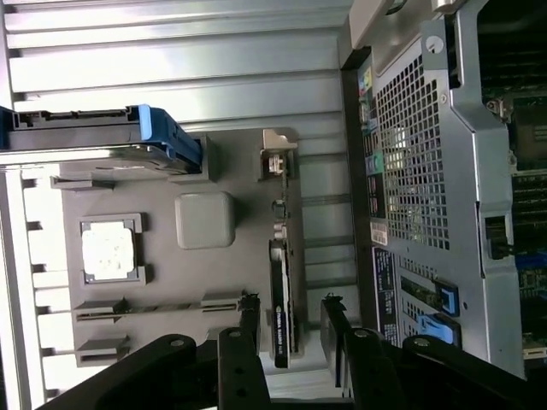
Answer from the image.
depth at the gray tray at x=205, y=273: 0.308 m
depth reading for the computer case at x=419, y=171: 0.206 m
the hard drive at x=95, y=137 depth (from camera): 0.157 m
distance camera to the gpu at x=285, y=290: 0.236 m
